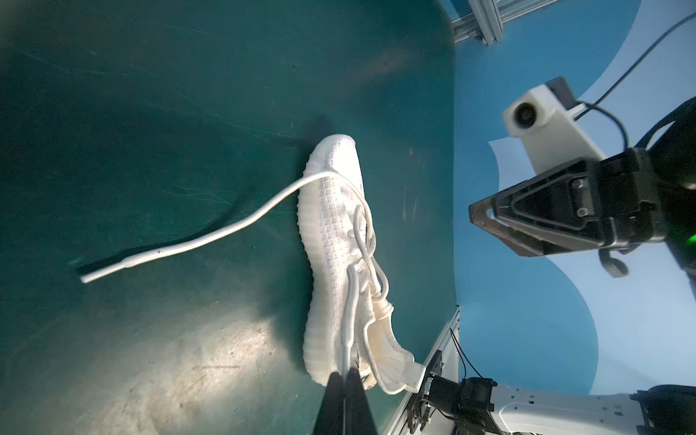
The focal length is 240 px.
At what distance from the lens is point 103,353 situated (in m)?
0.13

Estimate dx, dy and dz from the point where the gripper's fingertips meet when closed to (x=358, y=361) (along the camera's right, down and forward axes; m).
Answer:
(0.014, 0.051, 0.121)

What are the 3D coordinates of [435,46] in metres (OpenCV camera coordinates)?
(0.191, -0.366, 0.499)

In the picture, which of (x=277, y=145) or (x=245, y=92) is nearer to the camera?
(x=245, y=92)

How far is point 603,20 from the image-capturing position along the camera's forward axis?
0.49 metres

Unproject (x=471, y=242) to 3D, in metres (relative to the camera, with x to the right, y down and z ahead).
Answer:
(0.372, 0.014, 0.701)

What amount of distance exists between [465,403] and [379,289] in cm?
41.6

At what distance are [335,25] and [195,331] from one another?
0.30 meters

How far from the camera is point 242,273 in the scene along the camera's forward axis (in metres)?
0.20

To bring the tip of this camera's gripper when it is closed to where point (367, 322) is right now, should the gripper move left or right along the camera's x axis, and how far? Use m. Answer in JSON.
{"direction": "right", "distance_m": 0.022}

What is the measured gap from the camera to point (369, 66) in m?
0.32

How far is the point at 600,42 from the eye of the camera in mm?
495

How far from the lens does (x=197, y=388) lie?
0.17 meters

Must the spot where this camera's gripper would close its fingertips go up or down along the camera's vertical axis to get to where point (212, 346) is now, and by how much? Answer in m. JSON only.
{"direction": "down", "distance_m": 0.023}

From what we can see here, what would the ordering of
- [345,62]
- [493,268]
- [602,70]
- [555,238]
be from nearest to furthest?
1. [555,238]
2. [345,62]
3. [602,70]
4. [493,268]

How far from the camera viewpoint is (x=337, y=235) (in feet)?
0.73

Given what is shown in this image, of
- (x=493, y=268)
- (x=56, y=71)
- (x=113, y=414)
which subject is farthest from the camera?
(x=493, y=268)

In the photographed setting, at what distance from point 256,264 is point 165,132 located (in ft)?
0.34

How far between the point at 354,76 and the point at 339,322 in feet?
0.86

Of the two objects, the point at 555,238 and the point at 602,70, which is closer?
the point at 555,238

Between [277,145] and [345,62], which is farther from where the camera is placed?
[345,62]

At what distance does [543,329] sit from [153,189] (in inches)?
34.20

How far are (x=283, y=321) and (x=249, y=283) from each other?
0.174 feet

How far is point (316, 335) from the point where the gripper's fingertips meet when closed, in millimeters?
145

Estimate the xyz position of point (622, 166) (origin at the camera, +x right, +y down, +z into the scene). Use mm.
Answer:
(207, -50, 180)

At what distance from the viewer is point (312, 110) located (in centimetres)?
24.2

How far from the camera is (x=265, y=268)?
0.692ft
